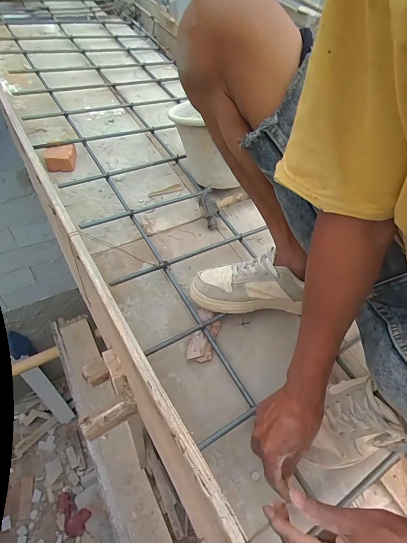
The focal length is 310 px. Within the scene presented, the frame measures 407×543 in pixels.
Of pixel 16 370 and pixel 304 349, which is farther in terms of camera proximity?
pixel 16 370

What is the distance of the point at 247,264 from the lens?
22.58 inches

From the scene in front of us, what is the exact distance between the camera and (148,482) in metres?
1.95

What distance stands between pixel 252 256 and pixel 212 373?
0.29 m

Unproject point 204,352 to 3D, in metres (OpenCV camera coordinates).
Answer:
(0.002, 0.145, 0.556)

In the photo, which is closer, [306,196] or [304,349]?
[306,196]

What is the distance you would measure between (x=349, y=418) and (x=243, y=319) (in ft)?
0.79

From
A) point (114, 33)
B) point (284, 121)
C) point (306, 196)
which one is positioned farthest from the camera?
point (114, 33)

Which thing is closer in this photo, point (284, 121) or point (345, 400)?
point (284, 121)

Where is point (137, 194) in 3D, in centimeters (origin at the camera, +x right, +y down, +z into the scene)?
(-17.1, -19.7, 80.1)

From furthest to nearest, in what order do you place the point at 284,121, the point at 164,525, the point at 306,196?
the point at 164,525
the point at 284,121
the point at 306,196

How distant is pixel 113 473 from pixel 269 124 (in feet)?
7.31

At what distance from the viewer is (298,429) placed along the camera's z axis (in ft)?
1.24

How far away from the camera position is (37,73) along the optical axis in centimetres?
105.3

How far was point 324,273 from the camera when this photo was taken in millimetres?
321

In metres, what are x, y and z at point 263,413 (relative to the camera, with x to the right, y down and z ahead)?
(0.079, 0.188, 0.411)

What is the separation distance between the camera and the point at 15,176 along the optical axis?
1.74 metres

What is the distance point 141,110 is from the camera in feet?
3.38

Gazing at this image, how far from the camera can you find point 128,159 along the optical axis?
876 millimetres

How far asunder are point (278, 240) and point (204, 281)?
0.507ft

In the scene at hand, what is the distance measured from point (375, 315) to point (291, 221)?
0.16 m

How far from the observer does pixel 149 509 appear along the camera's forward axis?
185.0cm

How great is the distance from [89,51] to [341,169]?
143.4cm
